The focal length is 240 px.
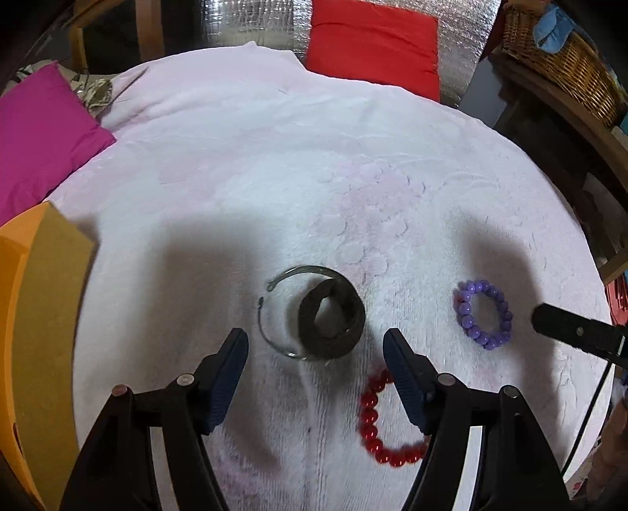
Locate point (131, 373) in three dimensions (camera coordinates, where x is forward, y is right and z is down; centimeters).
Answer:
(10.9, -11.5, 6.4)

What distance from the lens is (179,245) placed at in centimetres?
15.8

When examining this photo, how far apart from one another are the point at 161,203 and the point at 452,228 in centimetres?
25.7

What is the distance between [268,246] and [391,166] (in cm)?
15.2

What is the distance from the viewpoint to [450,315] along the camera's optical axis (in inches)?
5.75

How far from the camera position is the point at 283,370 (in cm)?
12.4

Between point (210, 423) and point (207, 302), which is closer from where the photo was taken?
point (210, 423)

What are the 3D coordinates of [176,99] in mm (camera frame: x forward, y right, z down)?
(301, -248, -309)

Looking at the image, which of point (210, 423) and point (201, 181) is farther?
point (201, 181)

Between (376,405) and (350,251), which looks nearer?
(376,405)

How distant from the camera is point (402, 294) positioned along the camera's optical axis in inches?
5.97

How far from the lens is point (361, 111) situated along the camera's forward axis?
0.963 feet

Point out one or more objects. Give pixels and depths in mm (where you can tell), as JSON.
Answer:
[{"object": "dark band bracelet", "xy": [332, 324]}, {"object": "white blanket", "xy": [314, 165], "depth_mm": 207}, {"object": "thin metal bangle", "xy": [271, 315]}, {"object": "red bead bracelet", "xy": [371, 429]}, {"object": "purple bead bracelet", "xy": [485, 315]}, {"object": "red cushion", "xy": [373, 43]}]

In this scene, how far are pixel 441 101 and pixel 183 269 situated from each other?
100.5 centimetres

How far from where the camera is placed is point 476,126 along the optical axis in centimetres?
38.3

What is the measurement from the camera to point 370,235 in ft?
0.568

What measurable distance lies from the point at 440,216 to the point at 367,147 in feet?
0.363

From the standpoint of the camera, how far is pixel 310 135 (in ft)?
0.782
